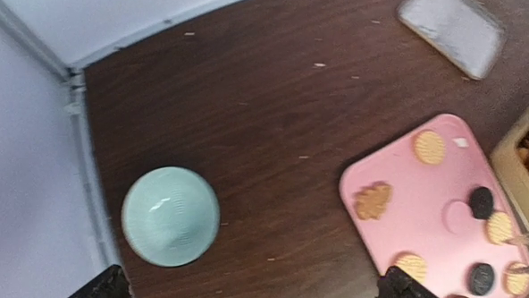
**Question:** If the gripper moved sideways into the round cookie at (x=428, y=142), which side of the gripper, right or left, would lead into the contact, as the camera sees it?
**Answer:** right

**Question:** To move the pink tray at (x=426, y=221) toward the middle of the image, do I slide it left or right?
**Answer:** left

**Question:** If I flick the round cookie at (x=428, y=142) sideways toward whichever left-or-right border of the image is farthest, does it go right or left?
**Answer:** left

